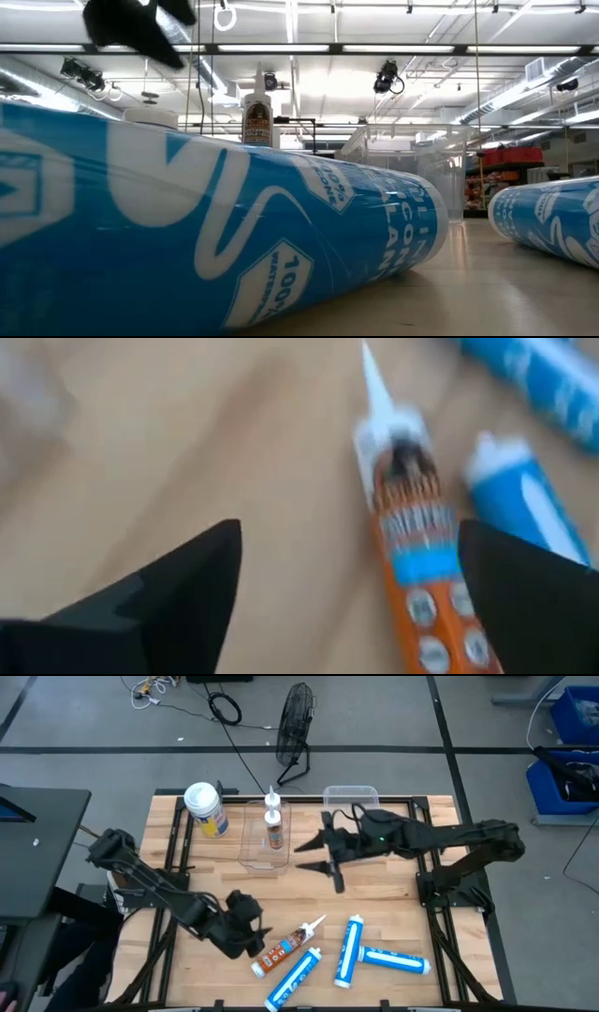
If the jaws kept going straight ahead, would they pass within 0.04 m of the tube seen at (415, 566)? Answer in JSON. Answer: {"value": false}
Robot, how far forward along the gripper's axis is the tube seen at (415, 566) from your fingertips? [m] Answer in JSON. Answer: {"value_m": 0.104}
